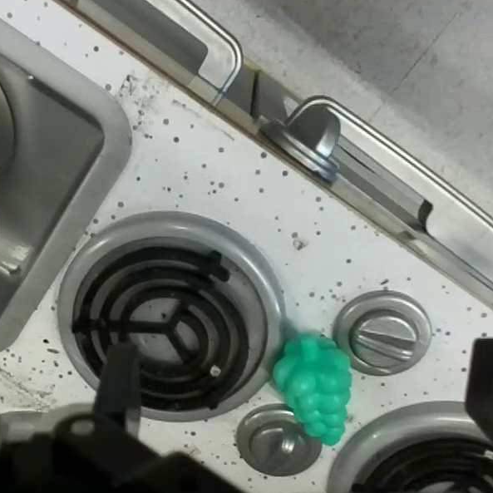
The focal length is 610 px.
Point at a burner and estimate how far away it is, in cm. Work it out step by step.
Position in the image: (162, 280)
Edge pixels: (71, 328), (245, 328)
Apparent size = 245 - 71 = 174 px
True size ≈ 10.3 cm
Depth = focal length · true size / apparent size = 610 · 10.3 / 174 = 36.1 cm
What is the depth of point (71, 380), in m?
0.394
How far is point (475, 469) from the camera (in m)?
0.366
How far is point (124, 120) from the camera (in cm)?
32.7
